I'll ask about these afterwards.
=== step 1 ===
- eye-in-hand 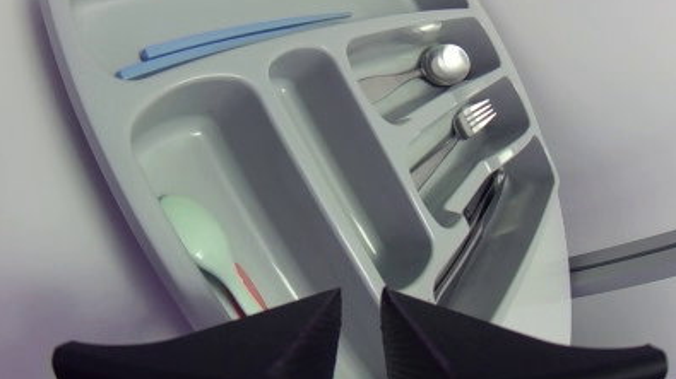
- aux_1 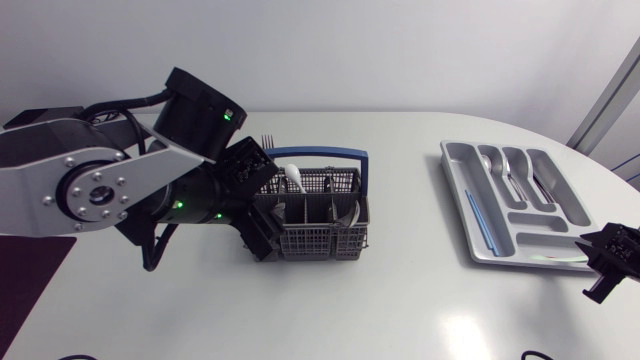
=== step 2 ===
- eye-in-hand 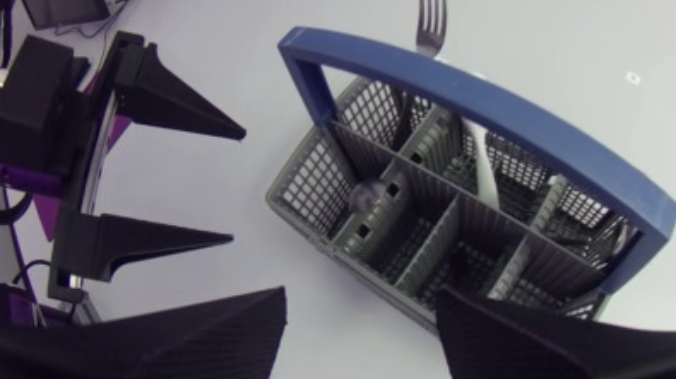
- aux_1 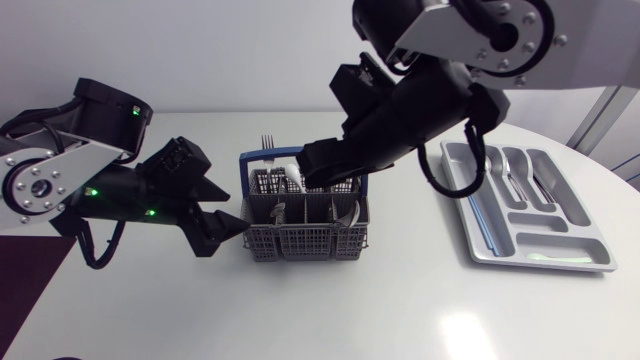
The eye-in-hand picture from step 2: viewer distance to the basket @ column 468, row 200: 0.229 m.
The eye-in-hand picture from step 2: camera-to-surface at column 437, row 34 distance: 0.261 m.
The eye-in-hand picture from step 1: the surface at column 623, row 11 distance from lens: 0.459 m.
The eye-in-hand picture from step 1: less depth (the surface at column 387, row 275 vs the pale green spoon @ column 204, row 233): The pale green spoon @ column 204, row 233.
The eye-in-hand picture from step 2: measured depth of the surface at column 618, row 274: 0.151 m.
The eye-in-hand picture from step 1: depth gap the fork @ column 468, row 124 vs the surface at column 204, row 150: 0.176 m.
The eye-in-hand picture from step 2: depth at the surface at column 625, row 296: 0.261 m.
